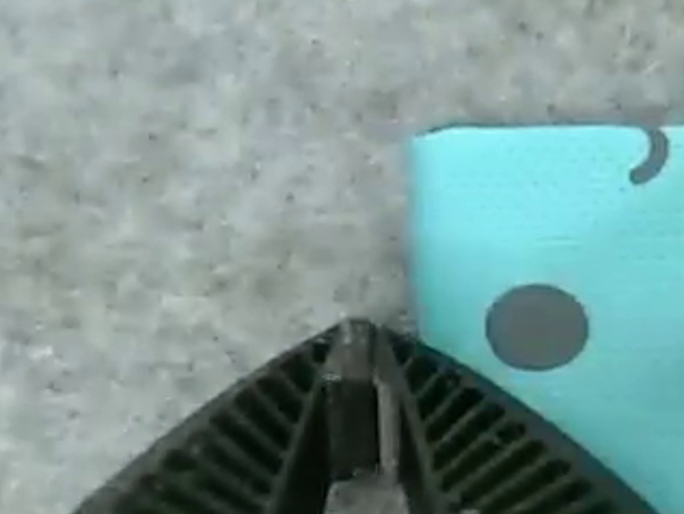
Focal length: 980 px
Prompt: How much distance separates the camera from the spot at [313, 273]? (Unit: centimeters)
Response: It's roughly 12.0 cm from the lens.

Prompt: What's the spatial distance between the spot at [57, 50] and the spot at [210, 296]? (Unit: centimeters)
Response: About 3.3 cm.

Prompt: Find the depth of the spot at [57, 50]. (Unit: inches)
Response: I'd estimate 4.5 in.

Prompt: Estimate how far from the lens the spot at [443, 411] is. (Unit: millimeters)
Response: Looks like 106 mm.

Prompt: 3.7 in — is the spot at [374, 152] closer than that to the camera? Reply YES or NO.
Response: NO.

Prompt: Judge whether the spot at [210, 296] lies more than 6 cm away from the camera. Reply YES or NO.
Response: YES.

